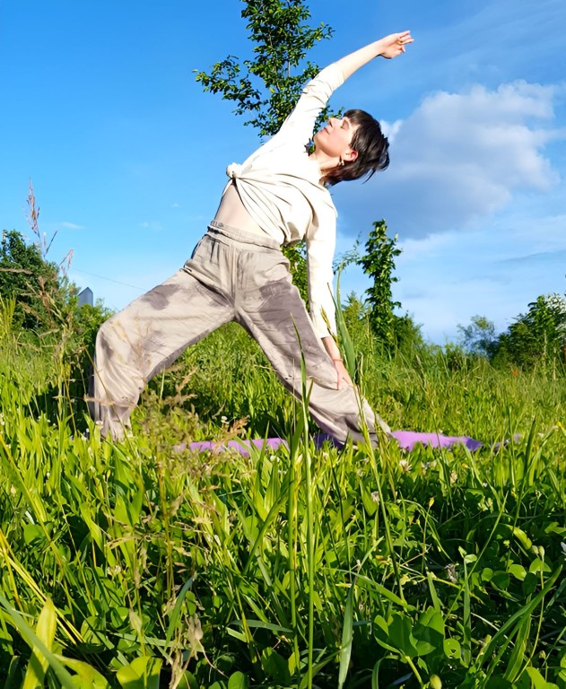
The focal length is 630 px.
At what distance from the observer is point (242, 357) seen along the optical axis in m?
6.19

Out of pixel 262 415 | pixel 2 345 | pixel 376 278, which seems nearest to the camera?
pixel 262 415

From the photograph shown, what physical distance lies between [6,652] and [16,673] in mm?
83

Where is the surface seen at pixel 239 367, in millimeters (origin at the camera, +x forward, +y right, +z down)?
(5609, -390, 203)

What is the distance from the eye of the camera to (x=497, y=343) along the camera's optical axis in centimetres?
1661

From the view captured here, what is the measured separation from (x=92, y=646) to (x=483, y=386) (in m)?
4.91

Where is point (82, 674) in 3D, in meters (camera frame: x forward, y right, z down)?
(1.07, -0.34, 0.56)

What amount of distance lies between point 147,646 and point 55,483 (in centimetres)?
87

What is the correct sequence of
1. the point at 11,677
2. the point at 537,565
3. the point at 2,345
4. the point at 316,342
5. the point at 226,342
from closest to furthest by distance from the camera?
the point at 11,677, the point at 537,565, the point at 316,342, the point at 2,345, the point at 226,342

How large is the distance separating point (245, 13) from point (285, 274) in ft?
31.7

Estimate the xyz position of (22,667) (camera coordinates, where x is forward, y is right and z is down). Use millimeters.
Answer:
(1330, -547, 680)

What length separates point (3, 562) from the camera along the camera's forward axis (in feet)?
4.85

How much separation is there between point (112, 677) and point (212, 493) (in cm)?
43

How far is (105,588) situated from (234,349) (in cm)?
555

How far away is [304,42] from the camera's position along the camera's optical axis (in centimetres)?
1113

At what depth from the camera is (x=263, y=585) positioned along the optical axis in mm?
1440

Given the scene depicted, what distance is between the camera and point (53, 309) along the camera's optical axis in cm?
177

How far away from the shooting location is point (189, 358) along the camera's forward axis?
6.17 metres

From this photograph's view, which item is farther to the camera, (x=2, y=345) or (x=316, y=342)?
(x=2, y=345)

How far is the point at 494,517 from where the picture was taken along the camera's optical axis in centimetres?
182

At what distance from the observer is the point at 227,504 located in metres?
1.92

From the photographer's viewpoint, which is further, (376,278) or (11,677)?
(376,278)

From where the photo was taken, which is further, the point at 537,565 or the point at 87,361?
the point at 87,361
